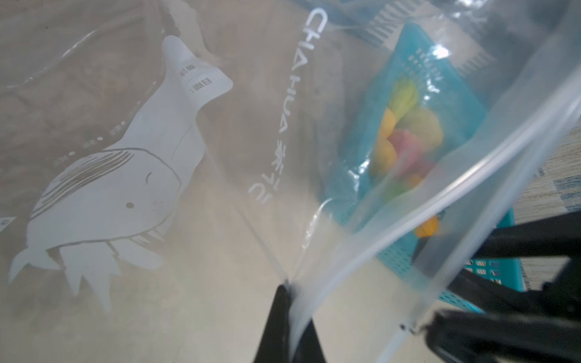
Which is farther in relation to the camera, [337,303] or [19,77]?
[337,303]

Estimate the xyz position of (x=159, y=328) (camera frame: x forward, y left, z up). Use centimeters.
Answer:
(18.2, 9.9, -10.4)

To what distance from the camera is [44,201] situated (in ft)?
0.549

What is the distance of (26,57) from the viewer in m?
0.183

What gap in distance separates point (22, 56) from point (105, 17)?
0.258 feet

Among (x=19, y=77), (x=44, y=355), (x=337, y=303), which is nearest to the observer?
(x=44, y=355)

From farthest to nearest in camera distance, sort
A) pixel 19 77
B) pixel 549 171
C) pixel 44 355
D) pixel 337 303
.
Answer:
1. pixel 549 171
2. pixel 337 303
3. pixel 19 77
4. pixel 44 355

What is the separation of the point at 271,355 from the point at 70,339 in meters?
0.174

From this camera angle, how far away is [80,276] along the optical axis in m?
0.167

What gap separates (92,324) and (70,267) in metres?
0.040

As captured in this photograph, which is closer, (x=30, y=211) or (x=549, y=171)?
(x=30, y=211)

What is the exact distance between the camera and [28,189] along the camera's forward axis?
0.164m

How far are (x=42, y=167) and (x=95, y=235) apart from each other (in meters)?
0.061

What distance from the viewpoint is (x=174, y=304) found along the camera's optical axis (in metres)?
0.190

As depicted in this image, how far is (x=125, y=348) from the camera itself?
16.9cm

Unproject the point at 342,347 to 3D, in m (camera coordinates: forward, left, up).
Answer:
(0.253, -0.055, -0.164)

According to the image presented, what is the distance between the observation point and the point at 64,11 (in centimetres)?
20.6

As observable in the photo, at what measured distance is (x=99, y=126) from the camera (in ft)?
0.641

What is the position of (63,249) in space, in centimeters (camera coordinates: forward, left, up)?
(16.6, 16.0, -4.4)

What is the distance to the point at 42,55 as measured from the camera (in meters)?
0.189

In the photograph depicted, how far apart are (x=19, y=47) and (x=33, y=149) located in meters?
0.085

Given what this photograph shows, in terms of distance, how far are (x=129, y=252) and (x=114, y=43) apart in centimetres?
18.7

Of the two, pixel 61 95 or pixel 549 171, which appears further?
pixel 549 171
